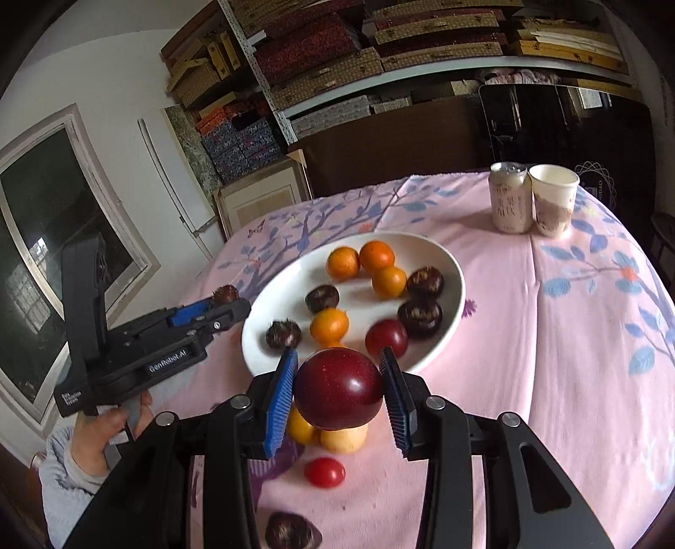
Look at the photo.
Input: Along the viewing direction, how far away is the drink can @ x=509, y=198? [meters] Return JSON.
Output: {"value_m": 0.271}
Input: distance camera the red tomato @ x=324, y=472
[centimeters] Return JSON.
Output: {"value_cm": 15.7}
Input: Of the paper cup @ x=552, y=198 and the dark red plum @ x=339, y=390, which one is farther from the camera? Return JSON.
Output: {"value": "paper cup"}
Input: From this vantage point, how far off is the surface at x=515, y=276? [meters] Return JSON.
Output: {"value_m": 0.248}
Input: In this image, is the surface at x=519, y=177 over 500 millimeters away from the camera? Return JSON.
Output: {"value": false}
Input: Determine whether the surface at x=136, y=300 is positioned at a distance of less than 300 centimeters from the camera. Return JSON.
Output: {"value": true}
